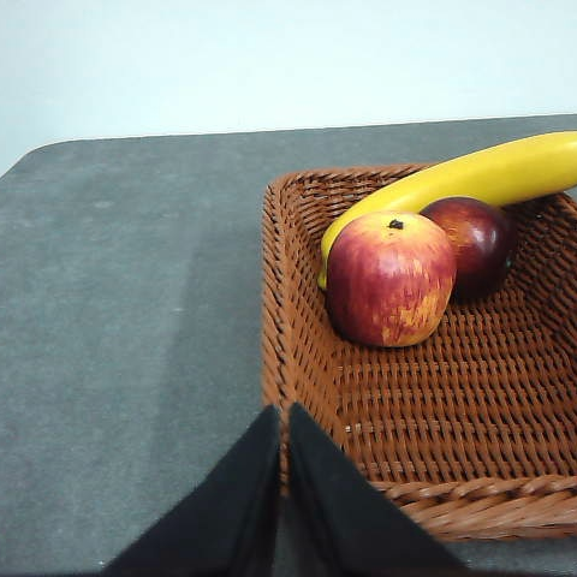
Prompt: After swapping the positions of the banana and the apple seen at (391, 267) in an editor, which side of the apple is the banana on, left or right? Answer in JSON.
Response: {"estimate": "left"}

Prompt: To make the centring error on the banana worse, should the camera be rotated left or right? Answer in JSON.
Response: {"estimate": "left"}

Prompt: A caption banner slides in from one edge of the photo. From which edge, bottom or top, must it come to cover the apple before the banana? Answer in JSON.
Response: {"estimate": "bottom"}

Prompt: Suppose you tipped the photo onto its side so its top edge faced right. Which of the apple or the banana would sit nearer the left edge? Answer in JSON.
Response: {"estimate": "the apple"}

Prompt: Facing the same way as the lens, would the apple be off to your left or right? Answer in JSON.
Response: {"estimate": "right"}

